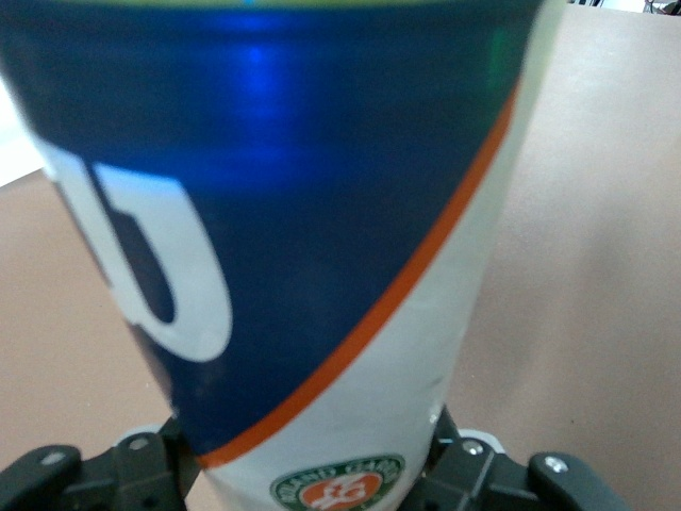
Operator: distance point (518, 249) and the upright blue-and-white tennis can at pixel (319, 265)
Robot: About 288 mm.
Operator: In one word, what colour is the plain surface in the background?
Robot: Brown
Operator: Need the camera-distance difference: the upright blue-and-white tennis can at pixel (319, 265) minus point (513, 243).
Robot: About -258 mm.
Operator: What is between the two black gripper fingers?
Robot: The blue and white container
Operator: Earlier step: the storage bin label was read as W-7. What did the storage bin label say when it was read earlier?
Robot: The storage bin label said W-7.
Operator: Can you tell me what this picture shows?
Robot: A close-up of a blue and white cylindrical container with an orange stripe and a round green and orange logo, with black gripper fingers near its lower end and a plain brownish surface behind it.
